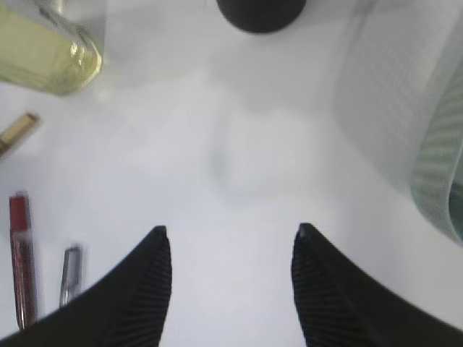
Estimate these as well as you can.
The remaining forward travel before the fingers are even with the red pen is sixteen centimetres.
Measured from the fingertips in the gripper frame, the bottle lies twelve centimetres to the left, four centimetres up and sixteen centimetres forward.
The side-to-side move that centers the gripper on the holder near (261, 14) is three centimetres to the right.
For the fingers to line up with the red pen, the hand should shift eighteen centimetres to the left.
